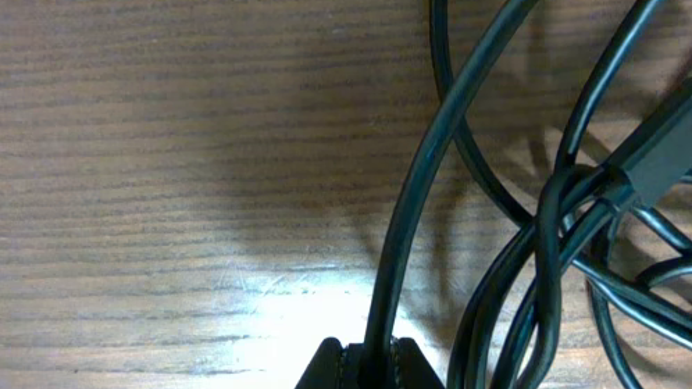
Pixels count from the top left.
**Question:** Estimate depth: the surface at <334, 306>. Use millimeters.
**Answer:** 135

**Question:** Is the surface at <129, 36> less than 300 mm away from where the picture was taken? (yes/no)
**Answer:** Yes

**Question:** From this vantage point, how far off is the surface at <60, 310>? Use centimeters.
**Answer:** 13.9

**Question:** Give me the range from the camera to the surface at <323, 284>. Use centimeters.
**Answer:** 13.4

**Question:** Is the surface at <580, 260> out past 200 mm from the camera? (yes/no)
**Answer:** No

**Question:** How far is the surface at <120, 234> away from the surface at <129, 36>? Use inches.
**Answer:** 2.2

